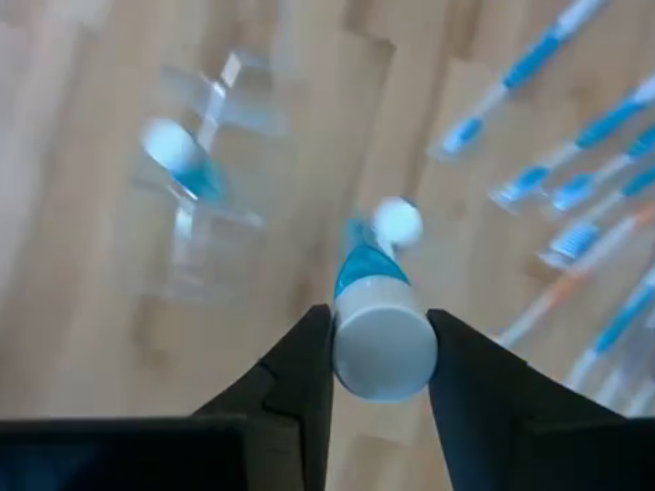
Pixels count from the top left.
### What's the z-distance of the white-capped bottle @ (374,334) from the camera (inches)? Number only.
3.5

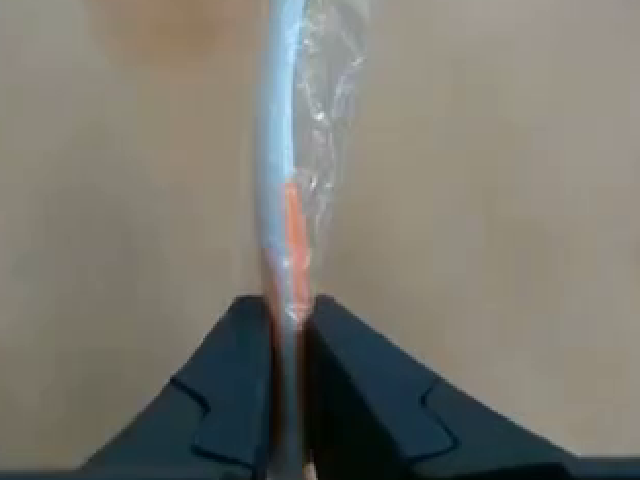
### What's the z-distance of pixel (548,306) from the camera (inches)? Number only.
5.8

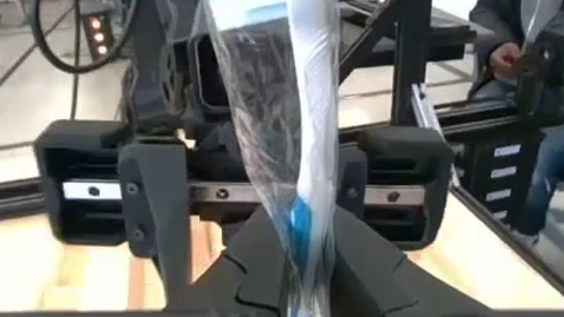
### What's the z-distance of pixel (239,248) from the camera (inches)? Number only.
3.1

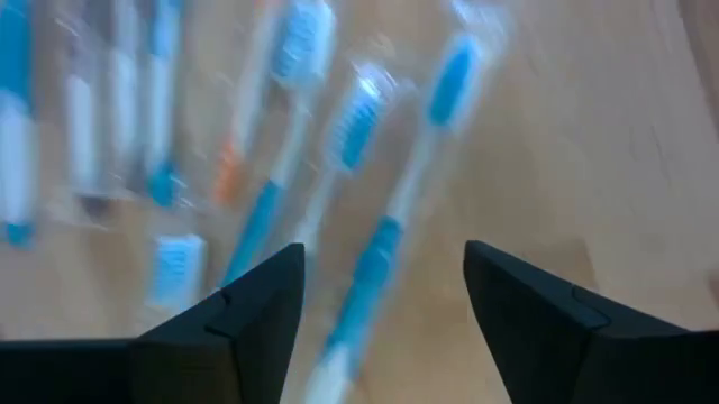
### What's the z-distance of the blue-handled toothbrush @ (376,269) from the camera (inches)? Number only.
5.4

